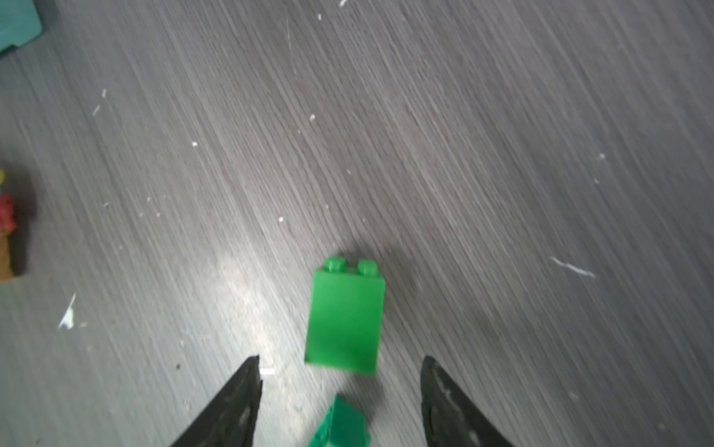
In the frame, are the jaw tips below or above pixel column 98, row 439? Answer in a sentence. In the frame, the jaw tips are above pixel column 98, row 439.
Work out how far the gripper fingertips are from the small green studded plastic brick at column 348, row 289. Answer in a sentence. Distance from the claw tips to the small green studded plastic brick at column 348, row 289 is estimated at 27 millimeters.
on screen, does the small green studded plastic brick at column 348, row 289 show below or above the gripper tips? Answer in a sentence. In the photo, the small green studded plastic brick at column 348, row 289 is above the gripper tips.
